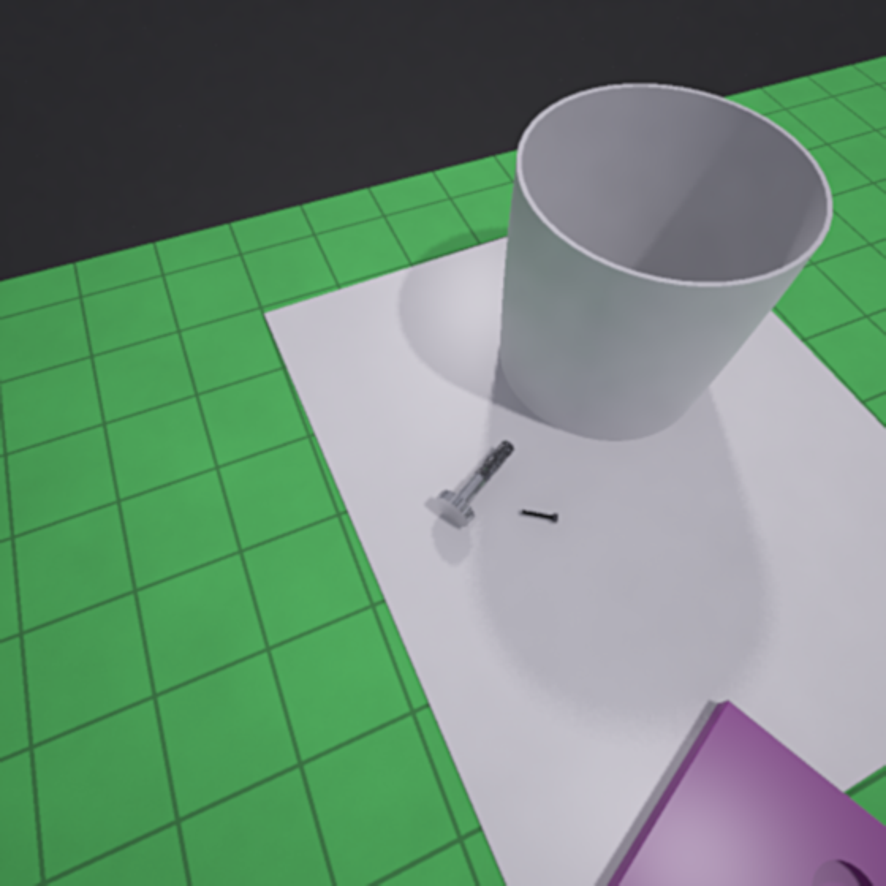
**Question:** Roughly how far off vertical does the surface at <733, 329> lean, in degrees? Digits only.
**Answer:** 2

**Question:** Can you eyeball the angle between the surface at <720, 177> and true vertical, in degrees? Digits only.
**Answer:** 1

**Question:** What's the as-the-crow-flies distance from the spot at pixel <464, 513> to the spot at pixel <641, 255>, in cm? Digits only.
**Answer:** 18.3

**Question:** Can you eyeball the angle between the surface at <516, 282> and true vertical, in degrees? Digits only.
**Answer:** 2

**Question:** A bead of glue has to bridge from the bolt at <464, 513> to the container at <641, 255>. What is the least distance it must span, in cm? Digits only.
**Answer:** 2.8

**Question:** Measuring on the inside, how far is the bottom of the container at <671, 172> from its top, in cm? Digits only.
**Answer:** 10.8

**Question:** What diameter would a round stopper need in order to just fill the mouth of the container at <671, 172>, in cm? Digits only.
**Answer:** 11.7

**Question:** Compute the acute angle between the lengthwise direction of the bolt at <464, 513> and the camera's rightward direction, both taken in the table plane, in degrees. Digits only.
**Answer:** 51

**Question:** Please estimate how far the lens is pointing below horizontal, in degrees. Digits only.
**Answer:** 60

